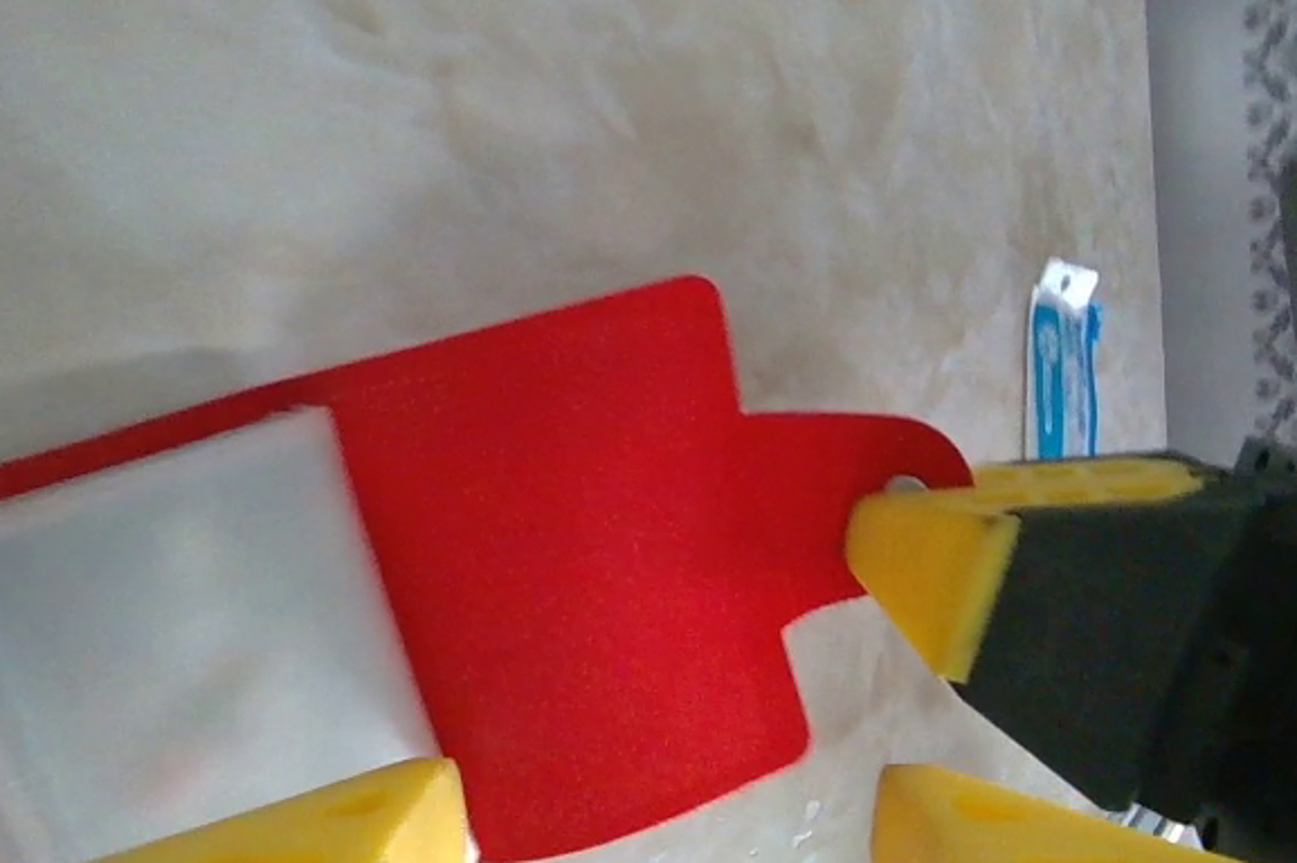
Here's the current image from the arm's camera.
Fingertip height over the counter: 10 cm
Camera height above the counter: 16 cm
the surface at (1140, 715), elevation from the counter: 12 cm
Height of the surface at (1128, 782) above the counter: 12 cm
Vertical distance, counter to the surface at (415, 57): 0 cm
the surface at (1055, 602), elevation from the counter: 11 cm
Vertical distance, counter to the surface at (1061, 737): 11 cm
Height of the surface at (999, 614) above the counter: 10 cm
